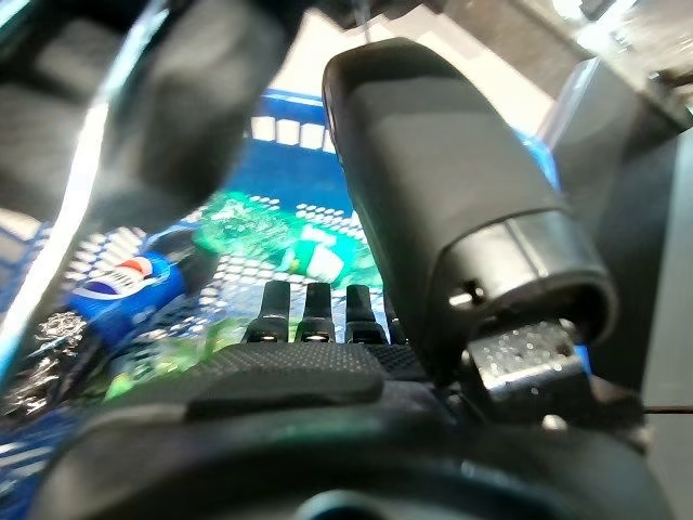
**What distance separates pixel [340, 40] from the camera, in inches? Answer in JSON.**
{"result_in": 30.6}

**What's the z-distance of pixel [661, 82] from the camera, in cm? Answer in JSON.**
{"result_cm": 86.0}

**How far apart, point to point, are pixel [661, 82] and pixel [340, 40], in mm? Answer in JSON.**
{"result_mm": 871}

